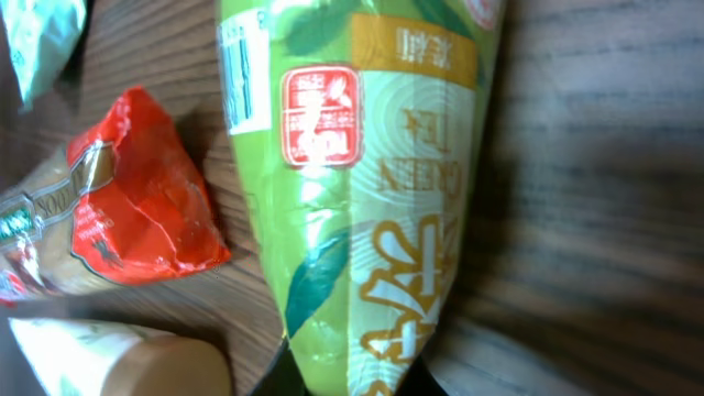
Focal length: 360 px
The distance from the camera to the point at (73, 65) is 25 centimetres.
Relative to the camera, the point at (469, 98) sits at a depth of 7 centimetres.
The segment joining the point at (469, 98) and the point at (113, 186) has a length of 13 centimetres.
